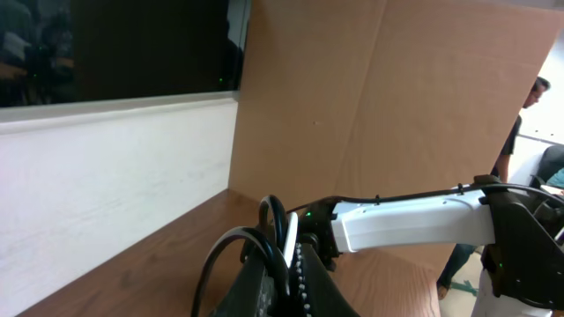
The estimated depth of pixel [396, 232] from the camera is 0.352 metres.
Depth-wise, of pixel [290, 60] and pixel [75, 156], the nearer is pixel [75, 156].
From where the picture was taken, pixel [8, 97] is about 0.503 metres away.
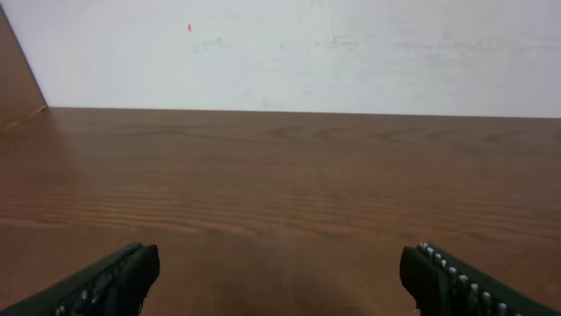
The estimated depth of pixel [122, 213] from the camera is 0.347 metres.
Depth-wise, of pixel [102, 229] and pixel [67, 153], the nearer is pixel [102, 229].
From where the picture was taken, pixel [74, 140] is about 0.506 metres away.
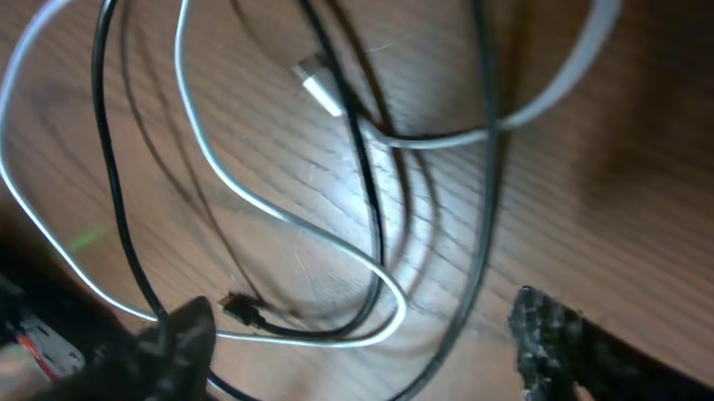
The estimated depth of pixel [464, 195] from the camera is 0.129 metres.
Depth-wise, of pixel [193, 39] and pixel [385, 121], the nearer is pixel [385, 121].
From where the picture was taken, pixel [254, 23] is about 0.137 metres away.
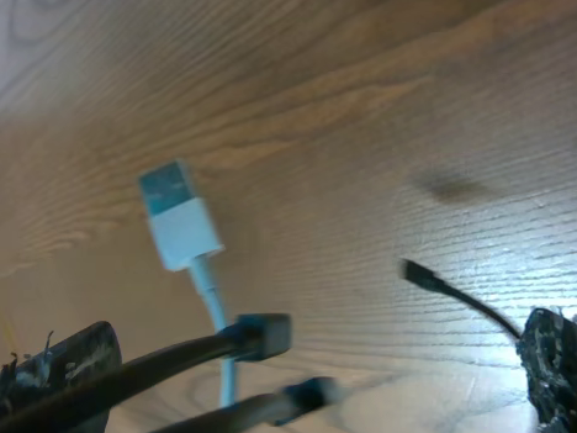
The estimated depth of pixel [67, 373] from the camera is 0.078 metres.
Depth-wise, of pixel [486, 255] and pixel [225, 262], the nearer is pixel [486, 255].
From where the picture was taken, pixel [154, 242] is about 0.424 metres away.
